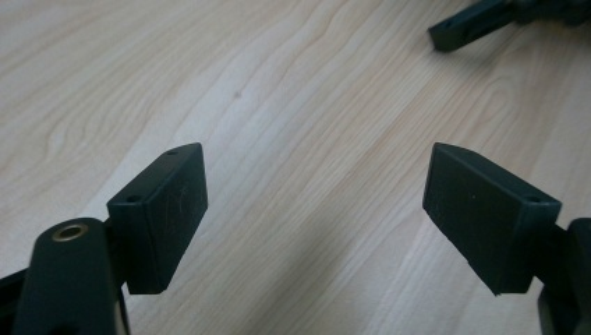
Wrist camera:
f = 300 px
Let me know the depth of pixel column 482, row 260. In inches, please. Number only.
3.1
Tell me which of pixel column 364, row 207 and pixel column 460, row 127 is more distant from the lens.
pixel column 460, row 127
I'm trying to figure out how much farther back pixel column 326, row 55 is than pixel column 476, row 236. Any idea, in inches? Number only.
4.1
